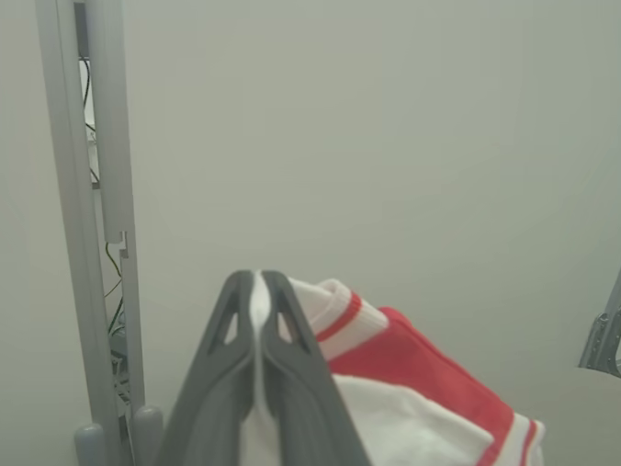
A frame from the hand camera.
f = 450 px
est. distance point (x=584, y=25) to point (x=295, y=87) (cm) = 48.0
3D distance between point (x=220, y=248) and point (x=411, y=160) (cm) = 29.4
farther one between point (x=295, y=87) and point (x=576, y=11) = point (x=576, y=11)
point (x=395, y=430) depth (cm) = 10.9
